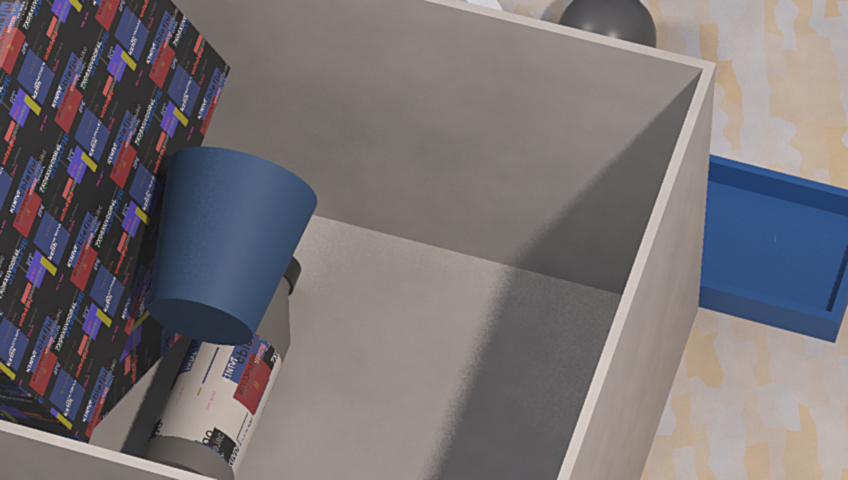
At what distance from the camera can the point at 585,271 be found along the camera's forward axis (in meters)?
1.91

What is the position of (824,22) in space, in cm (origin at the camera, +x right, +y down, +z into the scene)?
(22.9, -12.4, 201.7)

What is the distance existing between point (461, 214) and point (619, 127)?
143mm

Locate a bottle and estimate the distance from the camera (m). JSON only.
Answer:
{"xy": [222, 395], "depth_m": 1.826}

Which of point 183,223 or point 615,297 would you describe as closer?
point 183,223

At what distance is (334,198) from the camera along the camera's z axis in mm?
1926

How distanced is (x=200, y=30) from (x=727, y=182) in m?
0.31

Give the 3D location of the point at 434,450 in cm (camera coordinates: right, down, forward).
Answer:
(0.6, 11.1, 185.9)

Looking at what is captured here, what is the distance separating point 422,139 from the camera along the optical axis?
1853 mm

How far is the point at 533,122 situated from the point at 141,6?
21.8cm

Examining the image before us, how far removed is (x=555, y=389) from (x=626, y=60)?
0.721ft

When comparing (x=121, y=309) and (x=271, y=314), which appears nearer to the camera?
(x=121, y=309)

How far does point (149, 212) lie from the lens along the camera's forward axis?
1750 millimetres

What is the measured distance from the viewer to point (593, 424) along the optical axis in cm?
162.9

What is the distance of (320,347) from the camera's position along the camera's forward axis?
1.90 m

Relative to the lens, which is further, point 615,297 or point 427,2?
point 615,297

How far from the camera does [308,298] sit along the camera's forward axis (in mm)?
1915

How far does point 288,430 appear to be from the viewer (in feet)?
6.13
